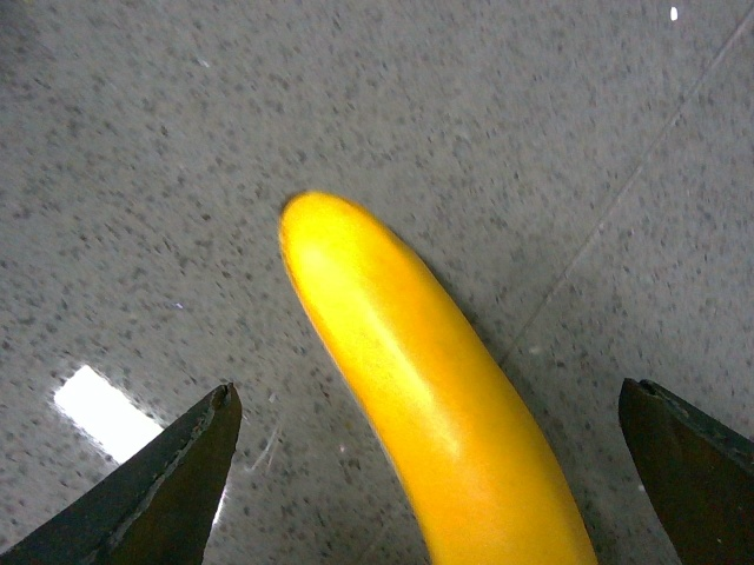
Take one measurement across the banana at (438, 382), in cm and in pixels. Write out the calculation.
True size ≈ 3.5 cm
Opposite edges: (369, 418), (491, 356)
Apparent size = √((491 - 369)² + (418 - 356)²) = 137 px
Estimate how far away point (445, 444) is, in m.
0.109
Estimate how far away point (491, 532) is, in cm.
10.3
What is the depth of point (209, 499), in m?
0.086
